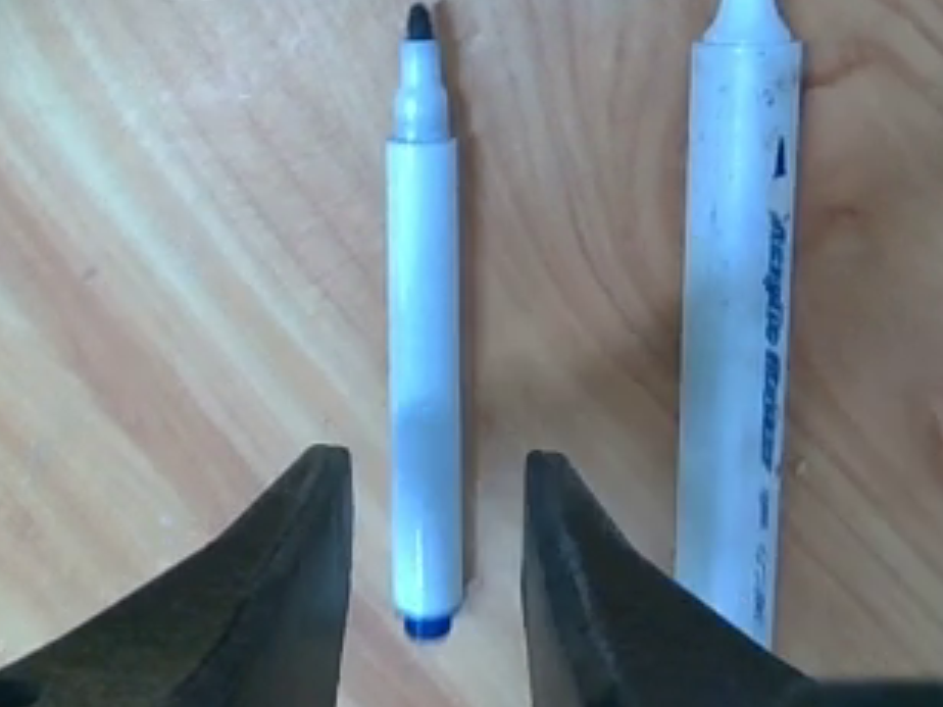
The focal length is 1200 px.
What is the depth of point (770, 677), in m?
0.08
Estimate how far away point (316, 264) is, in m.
0.17
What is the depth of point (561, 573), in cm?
10.8
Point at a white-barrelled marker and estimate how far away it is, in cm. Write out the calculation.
Pixel: (424, 240)
Opposite edges: (421, 7), (429, 638)
Span in the image = sqrt((429 - 421)^2 + (638 - 7)^2) = 631 px
Physical span ≈ 8.6 cm
Depth = focal length * physical span / span in the image = 1200 * 8.6 / 631 = 16.4 cm
